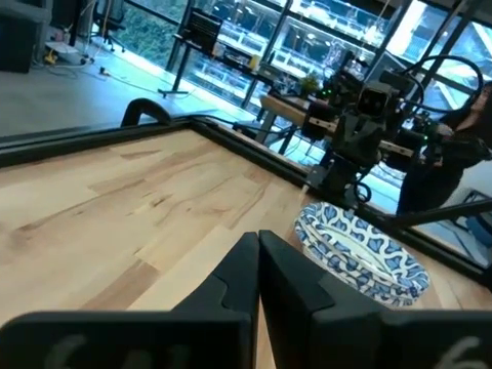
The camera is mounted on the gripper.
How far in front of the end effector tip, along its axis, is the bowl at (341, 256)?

0.24 meters

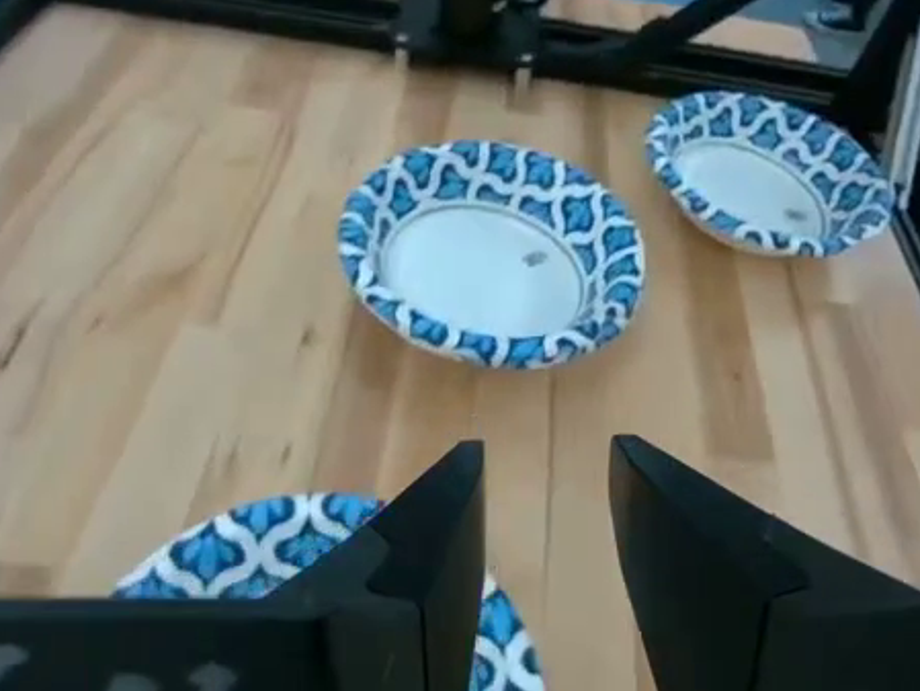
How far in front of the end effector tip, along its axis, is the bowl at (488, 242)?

0.34 meters

